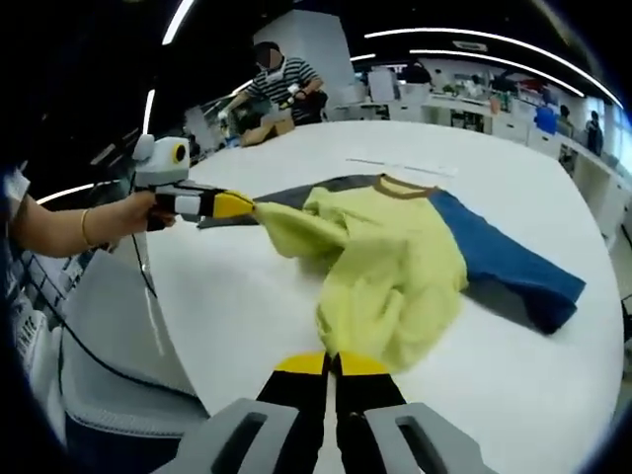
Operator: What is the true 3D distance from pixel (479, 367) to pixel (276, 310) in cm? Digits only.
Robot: 21.6
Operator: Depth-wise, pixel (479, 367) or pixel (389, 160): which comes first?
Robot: pixel (479, 367)
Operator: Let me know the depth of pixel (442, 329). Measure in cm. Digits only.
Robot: 16.3
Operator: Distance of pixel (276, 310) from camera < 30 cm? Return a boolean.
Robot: true
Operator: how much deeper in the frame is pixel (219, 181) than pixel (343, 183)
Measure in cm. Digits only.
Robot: 29.3
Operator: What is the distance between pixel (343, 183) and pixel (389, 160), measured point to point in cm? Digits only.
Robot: 16.5
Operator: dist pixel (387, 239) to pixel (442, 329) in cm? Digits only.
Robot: 10.1
